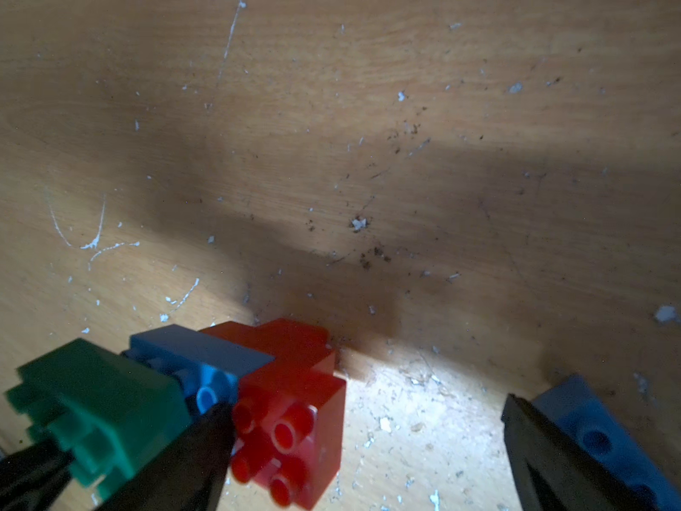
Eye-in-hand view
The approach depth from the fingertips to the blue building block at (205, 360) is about 0.9cm.
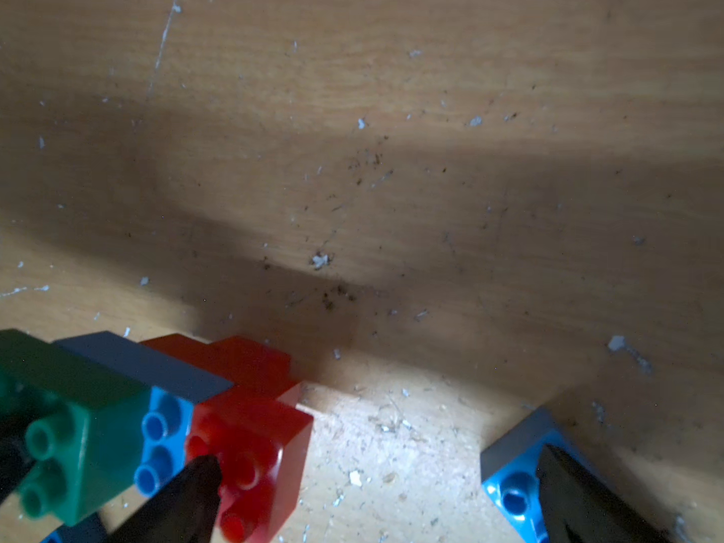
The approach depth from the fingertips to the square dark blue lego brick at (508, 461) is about 1.1cm.
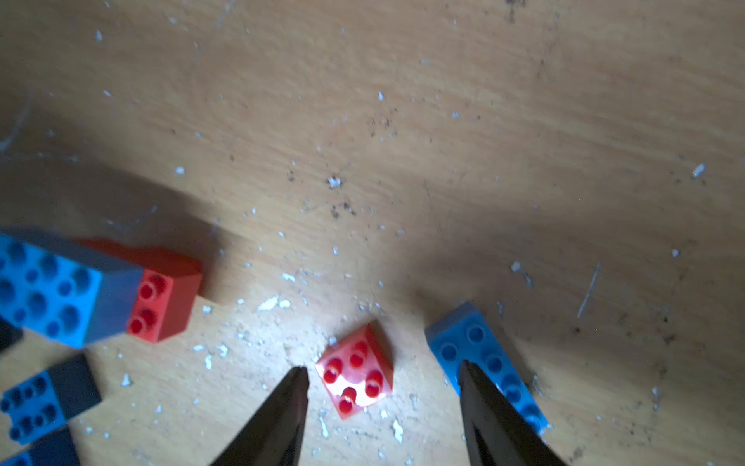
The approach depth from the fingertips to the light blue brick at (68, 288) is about 2.5cm.
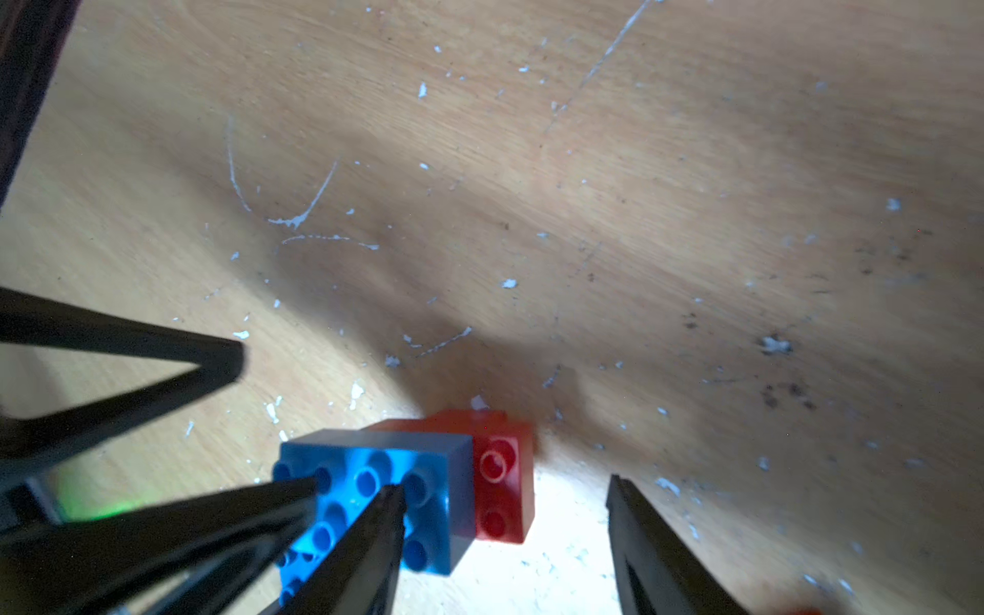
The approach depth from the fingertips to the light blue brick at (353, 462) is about 1.1cm.
